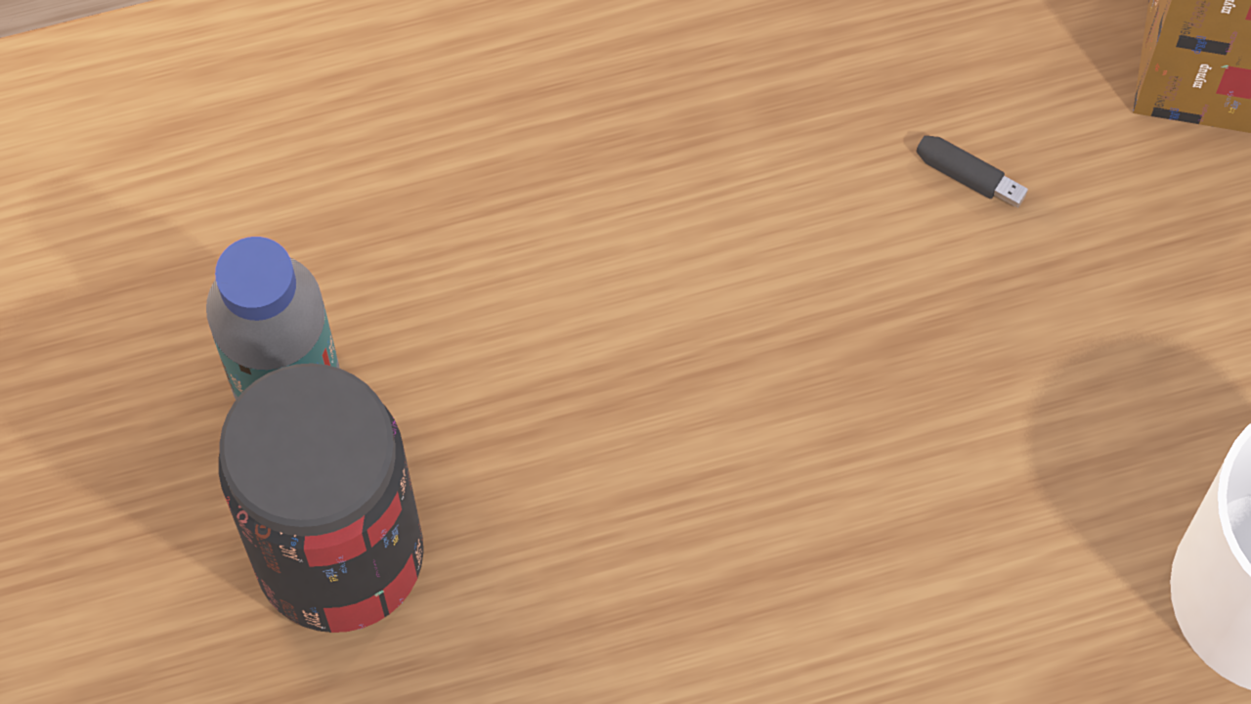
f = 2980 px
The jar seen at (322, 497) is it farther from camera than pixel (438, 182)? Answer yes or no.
no

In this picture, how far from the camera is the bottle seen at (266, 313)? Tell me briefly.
Somewhere near 3.8 feet.

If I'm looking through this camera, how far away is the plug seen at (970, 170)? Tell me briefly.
Approximately 4.2 feet.

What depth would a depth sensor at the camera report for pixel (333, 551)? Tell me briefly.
Maybe 3.7 feet.

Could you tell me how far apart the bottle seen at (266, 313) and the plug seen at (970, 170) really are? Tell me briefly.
~1.0 feet

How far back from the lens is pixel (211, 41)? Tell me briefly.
About 4.3 feet.

